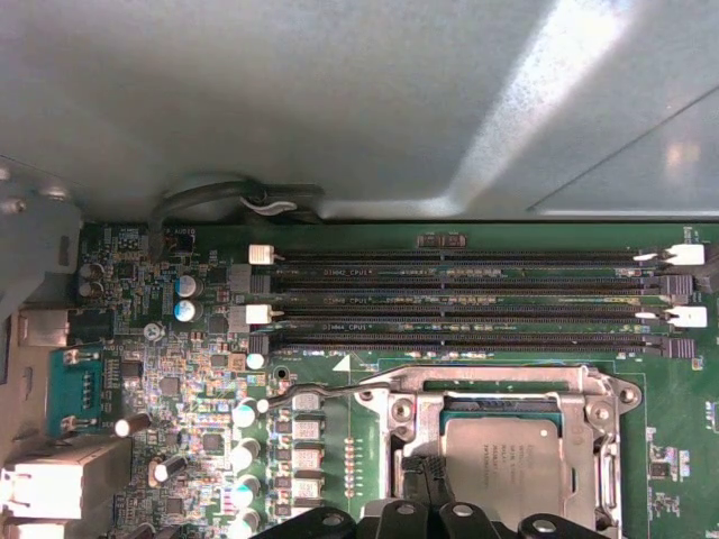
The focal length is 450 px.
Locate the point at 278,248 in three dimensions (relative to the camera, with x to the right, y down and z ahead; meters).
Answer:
(-0.031, -0.010, 0.169)

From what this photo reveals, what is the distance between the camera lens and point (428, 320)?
16.2 centimetres

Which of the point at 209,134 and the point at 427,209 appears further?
the point at 427,209

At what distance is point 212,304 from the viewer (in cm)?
16.9

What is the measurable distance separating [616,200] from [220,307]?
14.1 cm

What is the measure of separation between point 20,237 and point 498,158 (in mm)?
123

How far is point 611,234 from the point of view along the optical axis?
161 millimetres

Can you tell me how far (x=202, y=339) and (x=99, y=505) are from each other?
0.064 meters

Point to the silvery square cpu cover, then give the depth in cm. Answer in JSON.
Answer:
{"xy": [506, 383], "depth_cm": 16.0}

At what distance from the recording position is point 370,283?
0.165 meters

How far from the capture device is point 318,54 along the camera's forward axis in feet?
0.216

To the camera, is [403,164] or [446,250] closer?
[403,164]

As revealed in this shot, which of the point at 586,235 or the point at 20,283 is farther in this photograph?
the point at 586,235

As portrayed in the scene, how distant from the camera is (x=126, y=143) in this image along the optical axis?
9.8cm

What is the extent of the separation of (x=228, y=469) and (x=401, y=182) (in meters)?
0.123

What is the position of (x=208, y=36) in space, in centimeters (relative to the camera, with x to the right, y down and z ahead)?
(-2.1, -3.3, 6.1)

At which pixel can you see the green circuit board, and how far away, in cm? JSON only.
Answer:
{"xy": [674, 450], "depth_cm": 15.7}

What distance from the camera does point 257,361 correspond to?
158mm

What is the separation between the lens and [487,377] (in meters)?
0.160
